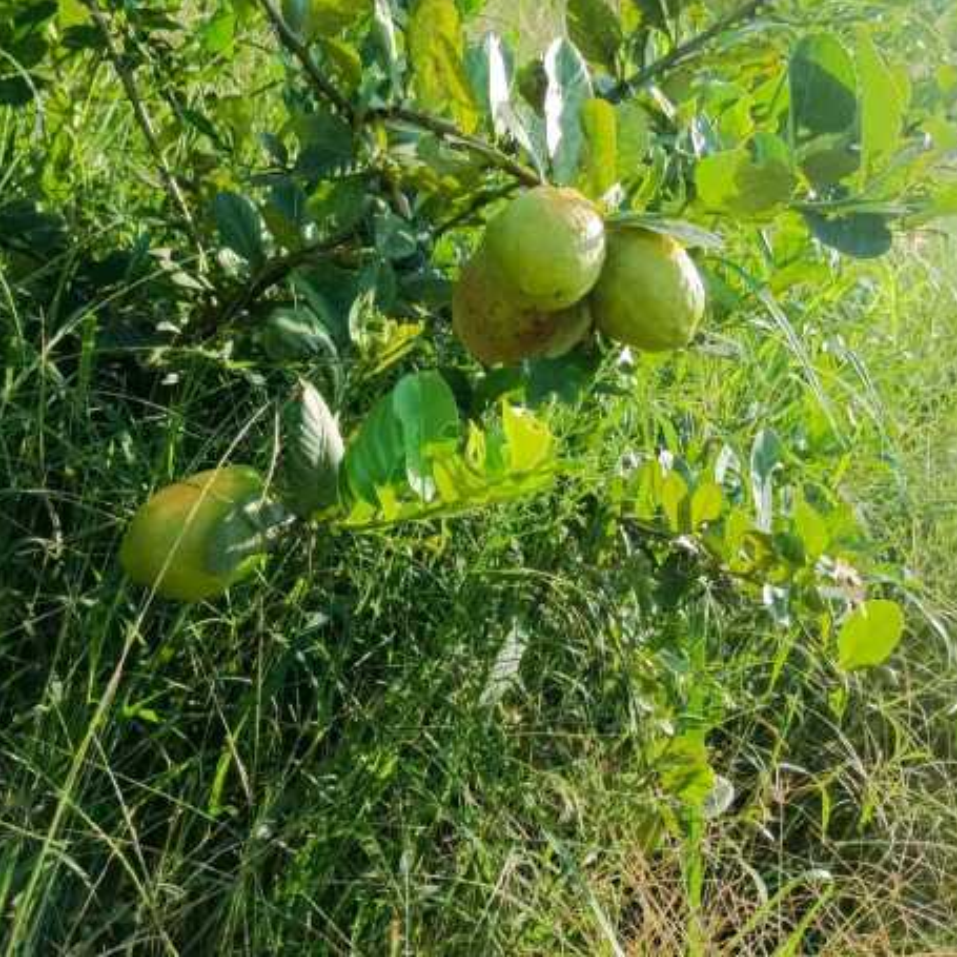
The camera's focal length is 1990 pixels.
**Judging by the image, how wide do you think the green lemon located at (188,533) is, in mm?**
Something like 57 mm.

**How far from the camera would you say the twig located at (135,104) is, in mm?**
It's 1187 mm away.

